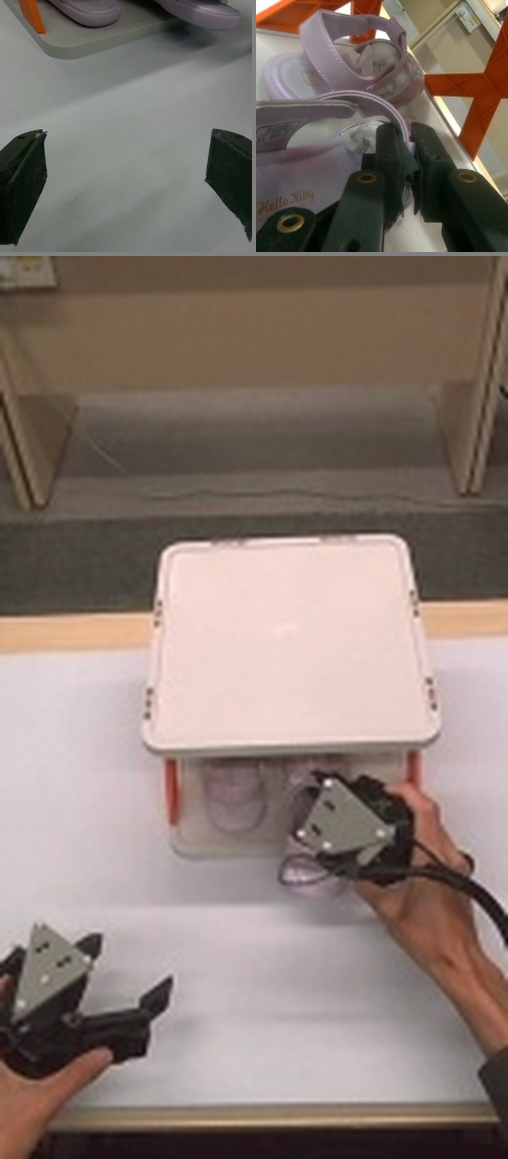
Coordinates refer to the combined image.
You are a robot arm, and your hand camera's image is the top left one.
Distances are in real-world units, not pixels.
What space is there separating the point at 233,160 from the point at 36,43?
0.195m

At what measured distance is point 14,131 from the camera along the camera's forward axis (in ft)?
0.465

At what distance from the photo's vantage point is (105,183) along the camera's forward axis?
0.128 meters

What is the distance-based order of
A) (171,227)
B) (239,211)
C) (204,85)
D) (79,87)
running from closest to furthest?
(239,211) → (171,227) → (79,87) → (204,85)

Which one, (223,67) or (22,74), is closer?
(22,74)

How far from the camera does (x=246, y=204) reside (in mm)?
77

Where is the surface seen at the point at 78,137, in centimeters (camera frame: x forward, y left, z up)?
(14.6, 3.1, -0.7)

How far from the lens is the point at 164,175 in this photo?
0.136 meters

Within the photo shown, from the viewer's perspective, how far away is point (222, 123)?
170 mm

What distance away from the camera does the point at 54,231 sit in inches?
4.26

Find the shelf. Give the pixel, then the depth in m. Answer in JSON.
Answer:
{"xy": [97, 39], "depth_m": 0.204}

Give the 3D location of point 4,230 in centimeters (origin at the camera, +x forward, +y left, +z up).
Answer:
(6.0, 3.3, -2.9)

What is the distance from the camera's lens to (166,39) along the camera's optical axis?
0.238 metres

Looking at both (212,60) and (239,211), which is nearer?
(239,211)

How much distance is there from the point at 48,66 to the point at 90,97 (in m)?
0.051

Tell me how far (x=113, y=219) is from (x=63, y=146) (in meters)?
0.053

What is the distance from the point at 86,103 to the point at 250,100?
13.2 centimetres

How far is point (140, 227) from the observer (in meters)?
0.115
